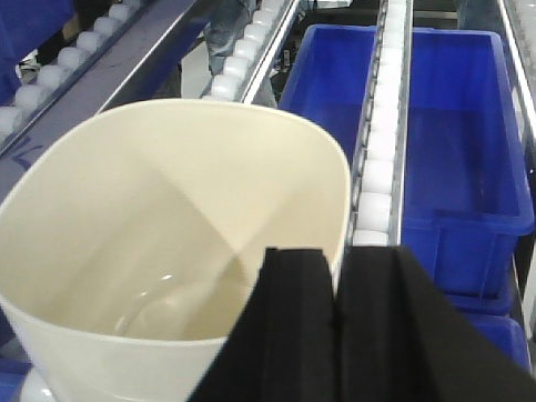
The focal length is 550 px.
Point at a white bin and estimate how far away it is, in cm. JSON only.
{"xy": [145, 221], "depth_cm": 28.9}
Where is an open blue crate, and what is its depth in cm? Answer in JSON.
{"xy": [457, 143], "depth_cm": 90.8}
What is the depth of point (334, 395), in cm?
7.4
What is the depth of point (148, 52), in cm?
49.2
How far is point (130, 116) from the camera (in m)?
0.257
